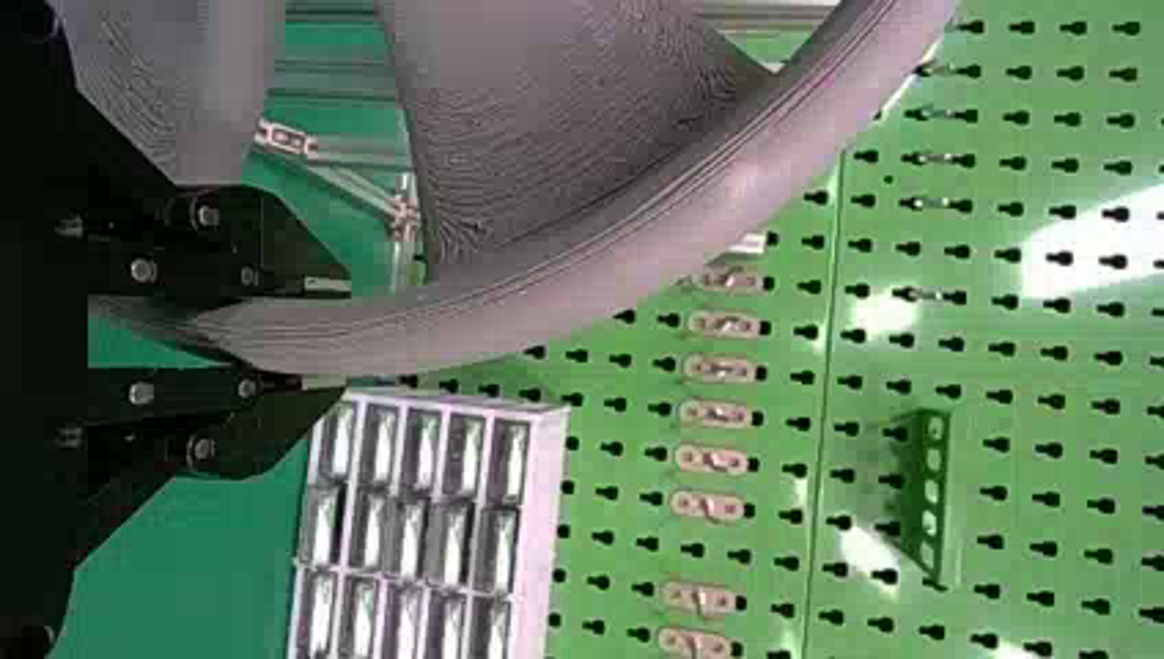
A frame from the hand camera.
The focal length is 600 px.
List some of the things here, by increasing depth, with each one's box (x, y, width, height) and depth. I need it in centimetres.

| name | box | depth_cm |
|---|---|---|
| green perforated panel | [60, 0, 1104, 659] | 57.0 |
| beige metal clip | [662, 582, 76, 36] | 62.5 |
| beige metal clip | [670, 492, 77, 32] | 62.9 |
| beige metal clip | [675, 445, 74, 30] | 63.9 |
| beige metal clip | [681, 401, 71, 27] | 64.1 |
| beige metal clip | [684, 354, 74, 30] | 64.5 |
| beige metal clip | [695, 264, 68, 30] | 64.6 |
| beige metal clip | [689, 310, 74, 30] | 64.8 |

